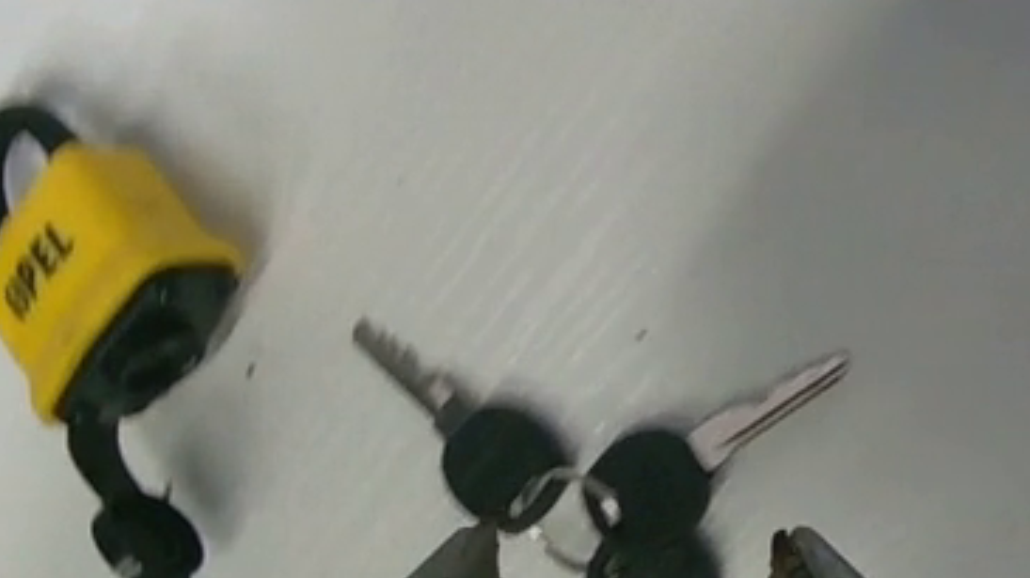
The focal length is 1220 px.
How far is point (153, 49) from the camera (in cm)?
25.1
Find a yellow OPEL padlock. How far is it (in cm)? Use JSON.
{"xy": [108, 283], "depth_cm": 22.6}
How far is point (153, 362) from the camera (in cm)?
24.3
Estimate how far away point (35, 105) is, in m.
0.247
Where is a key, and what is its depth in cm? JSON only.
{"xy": [506, 452], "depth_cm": 23.5}
